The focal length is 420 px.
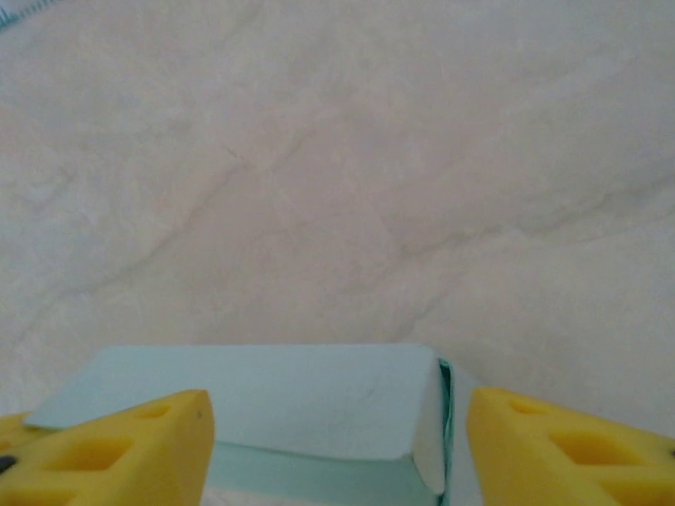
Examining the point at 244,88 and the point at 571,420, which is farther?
the point at 244,88

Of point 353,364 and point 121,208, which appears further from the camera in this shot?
point 121,208

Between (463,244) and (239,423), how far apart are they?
0.149 m

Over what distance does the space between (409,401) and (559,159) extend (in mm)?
161

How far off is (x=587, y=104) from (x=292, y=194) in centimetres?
17.4

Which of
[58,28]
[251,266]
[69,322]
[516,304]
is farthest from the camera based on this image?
[58,28]

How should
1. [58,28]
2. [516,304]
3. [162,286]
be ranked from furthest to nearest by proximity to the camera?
[58,28] > [162,286] > [516,304]

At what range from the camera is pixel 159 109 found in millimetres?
357

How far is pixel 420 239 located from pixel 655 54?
0.144 metres

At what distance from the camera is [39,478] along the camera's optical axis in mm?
60

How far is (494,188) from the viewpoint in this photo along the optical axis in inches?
8.68

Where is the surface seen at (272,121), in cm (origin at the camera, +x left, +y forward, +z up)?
(4.3, 29.8, 9.6)

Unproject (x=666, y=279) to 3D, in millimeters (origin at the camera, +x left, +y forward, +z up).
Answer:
(-146, 180, -11)

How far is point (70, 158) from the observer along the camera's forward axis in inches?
15.81

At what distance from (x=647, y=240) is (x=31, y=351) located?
45.8 cm

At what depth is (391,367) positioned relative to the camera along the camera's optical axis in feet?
0.411

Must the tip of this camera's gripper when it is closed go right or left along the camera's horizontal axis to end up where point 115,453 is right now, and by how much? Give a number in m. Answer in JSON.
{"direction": "left", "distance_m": 0.040}

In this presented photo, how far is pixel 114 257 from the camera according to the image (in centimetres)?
34.2

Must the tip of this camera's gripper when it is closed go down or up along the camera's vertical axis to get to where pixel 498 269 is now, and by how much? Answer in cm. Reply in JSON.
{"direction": "up", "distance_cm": 2.7}

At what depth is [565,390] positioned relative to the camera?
0.615ft

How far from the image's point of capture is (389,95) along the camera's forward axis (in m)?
0.260

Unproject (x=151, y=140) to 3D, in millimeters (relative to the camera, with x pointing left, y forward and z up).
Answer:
(155, 353, 97)

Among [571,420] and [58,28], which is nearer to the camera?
[571,420]

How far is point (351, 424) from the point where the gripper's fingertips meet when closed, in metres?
0.023

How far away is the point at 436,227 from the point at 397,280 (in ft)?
0.121

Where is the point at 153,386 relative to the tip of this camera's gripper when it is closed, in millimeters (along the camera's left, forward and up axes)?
(67, 57, -13)

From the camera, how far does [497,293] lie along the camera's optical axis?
0.686 ft
